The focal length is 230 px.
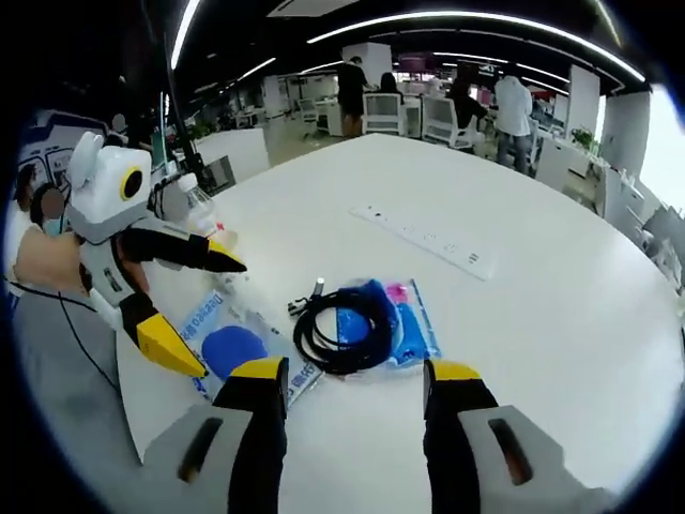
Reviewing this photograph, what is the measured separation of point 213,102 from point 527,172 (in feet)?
19.958

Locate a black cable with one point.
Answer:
(345, 326)

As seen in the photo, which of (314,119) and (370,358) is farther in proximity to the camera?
(314,119)

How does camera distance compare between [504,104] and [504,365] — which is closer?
[504,365]

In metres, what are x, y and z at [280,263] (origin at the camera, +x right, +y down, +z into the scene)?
(-0.116, 0.004, 0.357)

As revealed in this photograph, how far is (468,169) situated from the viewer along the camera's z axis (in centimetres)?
60.0

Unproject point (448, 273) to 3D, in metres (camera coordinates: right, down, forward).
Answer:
(0.141, 0.018, 0.312)

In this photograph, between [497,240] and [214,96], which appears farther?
[214,96]

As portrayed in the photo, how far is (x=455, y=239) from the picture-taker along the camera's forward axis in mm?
366

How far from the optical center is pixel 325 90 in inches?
155.31

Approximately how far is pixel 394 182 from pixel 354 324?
1.323 ft

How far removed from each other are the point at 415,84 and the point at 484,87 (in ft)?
3.236

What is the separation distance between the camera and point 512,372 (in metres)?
0.192

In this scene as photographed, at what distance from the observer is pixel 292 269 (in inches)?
13.58

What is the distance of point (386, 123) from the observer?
230.2 cm

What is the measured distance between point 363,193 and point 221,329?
1.327ft

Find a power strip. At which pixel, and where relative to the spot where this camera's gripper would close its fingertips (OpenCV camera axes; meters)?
(424,242), offset (0.109, -0.087, 0.238)

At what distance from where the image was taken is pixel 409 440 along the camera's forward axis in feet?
0.532

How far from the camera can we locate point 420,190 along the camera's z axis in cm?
50.2
